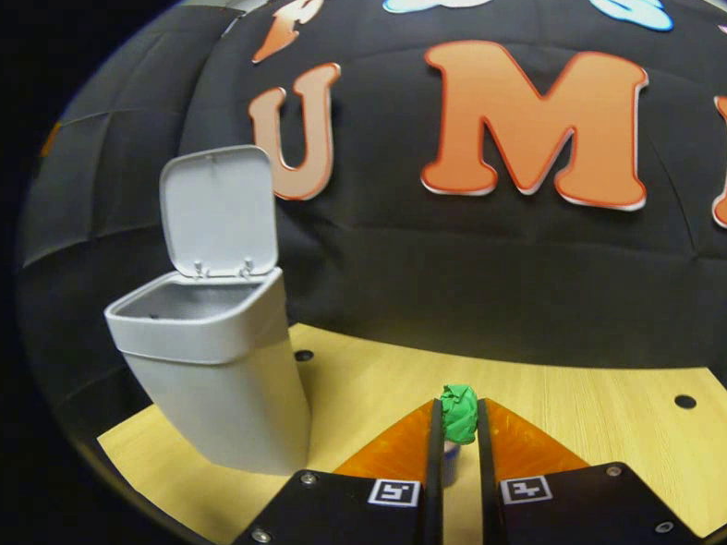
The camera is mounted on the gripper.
- the green crumpled paper seen at (x=459, y=412) camera range (centimeters): 12.1
- depth at the spot at pixel (x=659, y=412) (centimeters): 25.1
- the spot at pixel (x=490, y=85) depth value (centimeters): 32.0
- true distance the spot at pixel (x=248, y=236) to the green crumpled paper seen at (x=459, y=412) (centimeters): 36.3
- est. distance the spot at pixel (x=382, y=210) to the spot at pixel (x=659, y=412) (centimeters): 64.1
- camera depth of the spot at pixel (x=538, y=421) (centimeters): 34.3
- the spot at pixel (x=248, y=236) depth (from camera) (centimeters): 39.1
